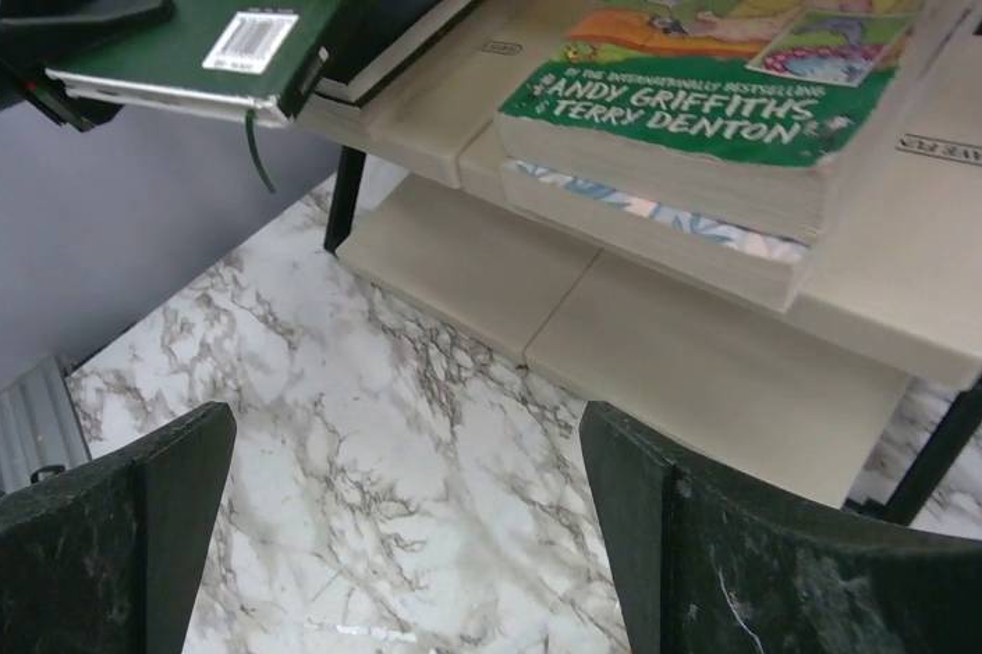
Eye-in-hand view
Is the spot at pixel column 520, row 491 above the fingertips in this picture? No.
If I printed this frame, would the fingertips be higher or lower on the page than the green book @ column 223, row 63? The fingertips are lower in the frame.
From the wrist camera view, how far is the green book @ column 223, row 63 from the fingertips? Looks like 18.4 cm.
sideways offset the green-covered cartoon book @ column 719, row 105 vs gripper Estimate: 10.9 cm to the right.
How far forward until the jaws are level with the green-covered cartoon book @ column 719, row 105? I'd say 11.3 cm.
